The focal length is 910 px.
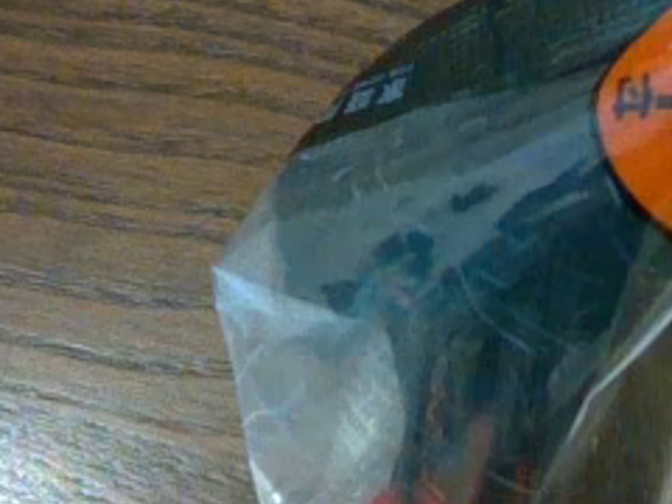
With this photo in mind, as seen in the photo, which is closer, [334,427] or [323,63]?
[334,427]

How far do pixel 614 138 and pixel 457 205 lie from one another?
0.043ft

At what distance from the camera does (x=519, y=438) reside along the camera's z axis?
0.230 feet

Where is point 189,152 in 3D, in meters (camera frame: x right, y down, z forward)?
(-0.016, -0.011, 0.110)

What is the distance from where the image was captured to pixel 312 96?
4.09 inches

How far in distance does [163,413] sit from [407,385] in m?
0.052

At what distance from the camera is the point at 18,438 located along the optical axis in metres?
0.124

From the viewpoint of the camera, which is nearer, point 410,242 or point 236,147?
point 410,242

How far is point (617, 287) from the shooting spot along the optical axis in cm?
6.8

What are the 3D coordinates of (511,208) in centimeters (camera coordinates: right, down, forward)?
(1.4, -0.3, 6.9)

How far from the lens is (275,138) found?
106mm

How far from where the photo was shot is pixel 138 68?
0.363 feet

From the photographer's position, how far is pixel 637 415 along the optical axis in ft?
0.241

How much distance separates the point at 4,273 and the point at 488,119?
0.238ft

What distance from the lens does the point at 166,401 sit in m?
0.116

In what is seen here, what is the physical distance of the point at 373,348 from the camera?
73 millimetres

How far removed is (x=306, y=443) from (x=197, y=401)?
0.041 m

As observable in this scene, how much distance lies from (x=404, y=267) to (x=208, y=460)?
0.175 feet

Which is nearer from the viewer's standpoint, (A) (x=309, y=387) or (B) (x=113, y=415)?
(A) (x=309, y=387)

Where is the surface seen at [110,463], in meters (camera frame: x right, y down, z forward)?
(-0.027, 0.026, 0.120)

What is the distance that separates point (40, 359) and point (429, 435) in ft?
0.216
